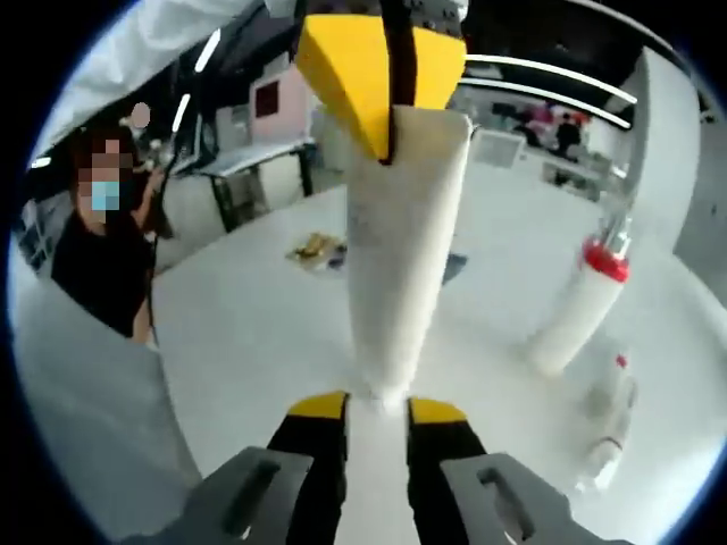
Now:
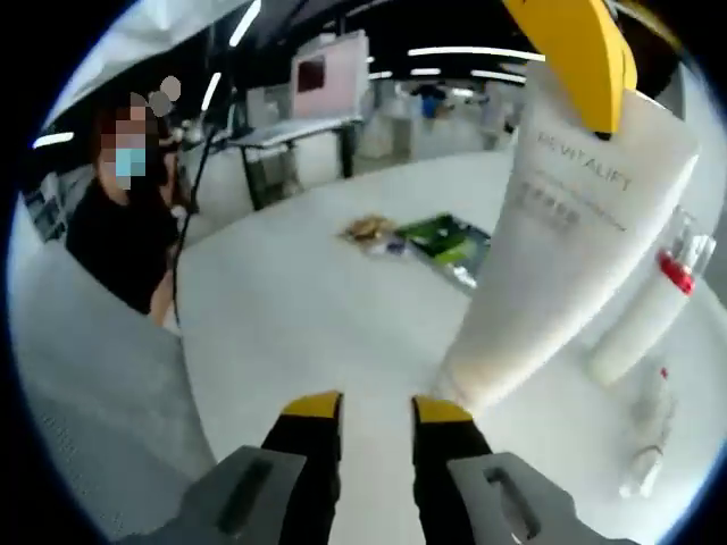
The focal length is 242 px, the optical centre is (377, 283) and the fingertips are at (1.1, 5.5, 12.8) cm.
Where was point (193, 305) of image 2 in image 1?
[170, 326]
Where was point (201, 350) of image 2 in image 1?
[177, 365]
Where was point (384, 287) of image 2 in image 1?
[330, 301]
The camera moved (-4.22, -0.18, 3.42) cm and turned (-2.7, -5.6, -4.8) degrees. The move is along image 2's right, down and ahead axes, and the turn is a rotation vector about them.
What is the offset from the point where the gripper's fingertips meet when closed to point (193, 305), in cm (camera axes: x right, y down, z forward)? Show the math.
Match in image 1: (170, 326)
Lens distortion: too large to triangulate
Depth by eye ≈ 22.9 cm
Right of the camera ≈ -22.2 cm
Down from the camera ≈ 2.7 cm
From the fingertips = (right, down, depth) − fingertips = (-22.2, 2.7, 22.9) − (1.1, 5.5, 12.8) = (-23.3, -2.8, 10.1) cm
Between the fingers? no
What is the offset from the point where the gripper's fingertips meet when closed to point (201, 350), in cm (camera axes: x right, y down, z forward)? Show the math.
Match in image 1: (177, 365)
Lens distortion: too large to triangulate
Depth by eye ≈ 18.3 cm
Right of the camera ≈ -17.2 cm
Down from the camera ≈ 6.5 cm
From the fingertips = (right, down, depth) − fingertips = (-17.2, 6.5, 18.3) − (1.1, 5.5, 12.8) = (-18.3, 1.0, 5.5) cm
Between the fingers? no
